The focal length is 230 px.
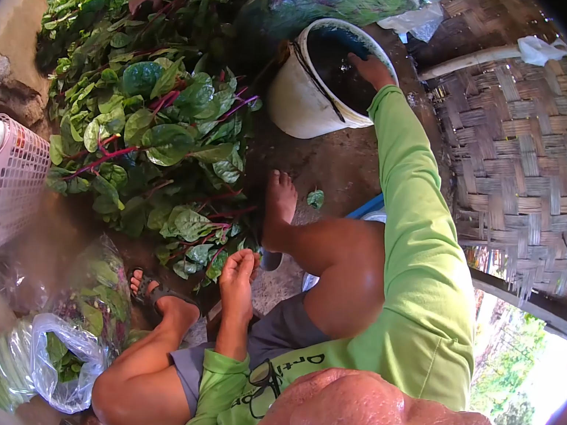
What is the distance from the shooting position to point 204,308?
68.7 cm

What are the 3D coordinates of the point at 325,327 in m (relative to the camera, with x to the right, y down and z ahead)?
(0.078, 0.206, 0.366)

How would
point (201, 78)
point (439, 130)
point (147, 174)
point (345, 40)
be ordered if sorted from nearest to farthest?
point (201, 78) < point (147, 174) < point (345, 40) < point (439, 130)

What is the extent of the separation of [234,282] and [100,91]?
0.532 m

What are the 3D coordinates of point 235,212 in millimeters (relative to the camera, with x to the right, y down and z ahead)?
(-137, 1, 632)

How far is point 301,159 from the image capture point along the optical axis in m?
0.732

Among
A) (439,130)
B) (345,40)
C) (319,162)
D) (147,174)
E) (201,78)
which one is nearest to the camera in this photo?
(201,78)

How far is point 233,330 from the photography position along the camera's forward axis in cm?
35.8

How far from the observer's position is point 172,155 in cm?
39.2

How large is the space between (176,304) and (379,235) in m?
0.583

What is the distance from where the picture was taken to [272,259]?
2.339ft

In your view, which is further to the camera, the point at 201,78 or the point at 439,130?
the point at 439,130

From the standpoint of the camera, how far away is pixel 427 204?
23.9 centimetres

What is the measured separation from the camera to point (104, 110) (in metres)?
0.322

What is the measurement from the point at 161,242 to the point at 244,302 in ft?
1.169

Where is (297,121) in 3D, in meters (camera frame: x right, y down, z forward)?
(0.041, -0.262, 0.614)

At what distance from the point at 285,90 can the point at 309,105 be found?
4.67 inches

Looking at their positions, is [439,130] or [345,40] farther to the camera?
[439,130]

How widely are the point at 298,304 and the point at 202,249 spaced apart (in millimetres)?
350

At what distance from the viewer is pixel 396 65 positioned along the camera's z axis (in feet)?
3.246

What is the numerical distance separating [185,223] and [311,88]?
0.453 meters

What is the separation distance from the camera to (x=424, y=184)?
25.2 cm

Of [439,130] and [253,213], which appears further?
[439,130]
